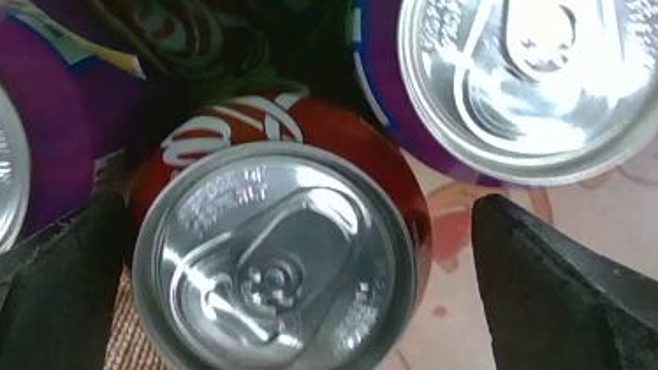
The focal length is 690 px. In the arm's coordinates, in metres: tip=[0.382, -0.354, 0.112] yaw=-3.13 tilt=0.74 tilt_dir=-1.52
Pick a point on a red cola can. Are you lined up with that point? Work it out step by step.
Red cola can: pixel (280, 265)
Spot straight below the gripper: (300, 213)
Error right in the picture: about -0.003 m
Error up in the picture: about -0.004 m
Picture right, in the arm's axes = (cos(yaw), sin(yaw)) = (cos(-3.13), sin(-3.13)) = (-1.000, -0.012)
Picture up, in the arm's axes = (-sin(yaw), cos(yaw)) = (0.012, -1.000)
Move = error right * picture right + error up * picture up = -0.003 * (-1.000, -0.012) + (-0.004) * (0.012, -1.000) = (0.003, 0.004) m
Target = tip + move = (0.382, -0.354) + (0.003, 0.004) = (0.385, -0.350) m
Length of the move = sqrt(0.003^2 + 0.004^2) = 0.005 m
Lined up (within 0.02 m)? 0.005 < 0.02, so yes
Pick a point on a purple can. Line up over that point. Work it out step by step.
Purple can: pixel (523, 27)
Spot straight below the gripper: (300, 213)
Error right in the picture: about 0.041 m
Error up in the picture: about 0.040 m
Picture right, in the arm's axes = (cos(yaw), sin(yaw)) = (cos(-3.13), sin(-3.13)) = (-1.000, -0.012)
Picture up, in the arm's axes = (-sin(yaw), cos(yaw)) = (0.012, -1.000)
Move = error right * picture right + error up * picture up = 0.041 * (-1.000, -0.012) + 0.040 * (0.012, -1.000) = (-0.041, -0.040) m
Target = tip + move = (0.382, -0.354) + (-0.041, -0.040) = (0.341, -0.394) m
Length of the move = sqrt((-0.041)^2 + (-0.040)^2) = 0.057 m
Lined up before the move (within 0.02 m)? 0.057 >= 0.02, so no
